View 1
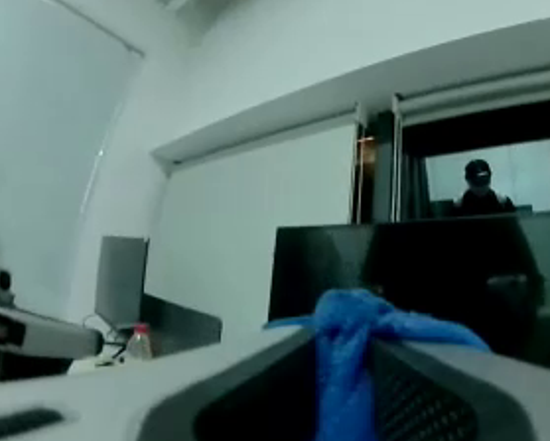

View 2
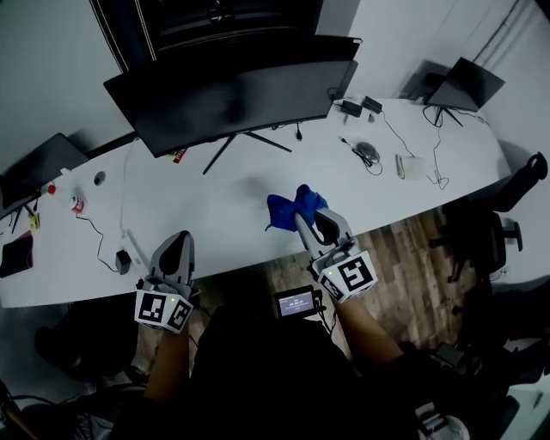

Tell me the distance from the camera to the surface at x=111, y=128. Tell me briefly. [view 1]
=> Around 1.60m.
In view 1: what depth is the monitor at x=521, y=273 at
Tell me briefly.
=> About 0.25m from the camera.
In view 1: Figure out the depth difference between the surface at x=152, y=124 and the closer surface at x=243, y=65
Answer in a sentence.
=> The surface at x=152, y=124 is farther by 0.45m.
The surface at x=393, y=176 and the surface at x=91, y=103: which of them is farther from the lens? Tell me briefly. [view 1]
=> The surface at x=91, y=103, I'd say.
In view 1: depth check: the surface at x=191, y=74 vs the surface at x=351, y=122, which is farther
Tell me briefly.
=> Farther: the surface at x=191, y=74
